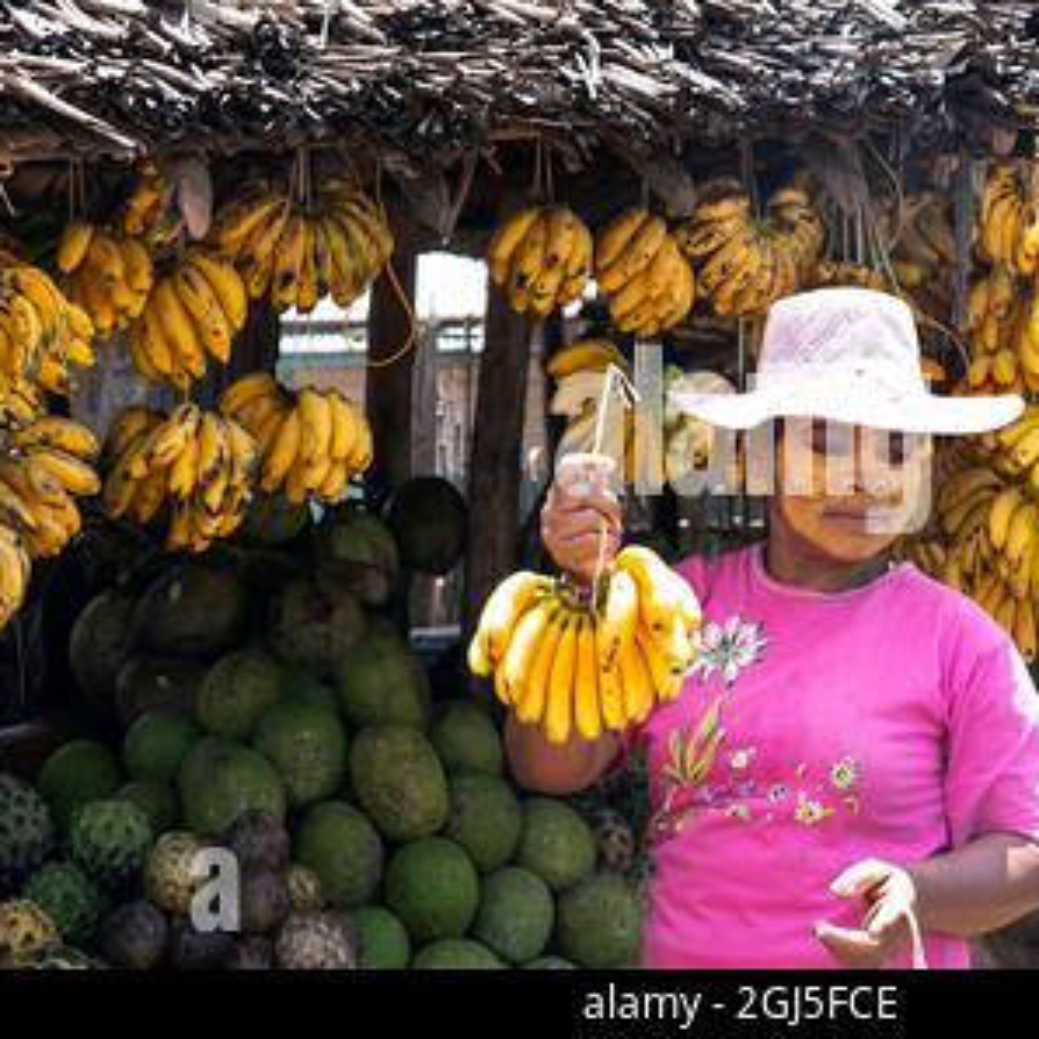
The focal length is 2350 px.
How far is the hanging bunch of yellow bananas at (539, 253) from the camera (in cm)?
441.8
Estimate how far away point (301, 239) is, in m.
4.23
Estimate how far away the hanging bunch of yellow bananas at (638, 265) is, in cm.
447.3
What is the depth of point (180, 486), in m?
4.22
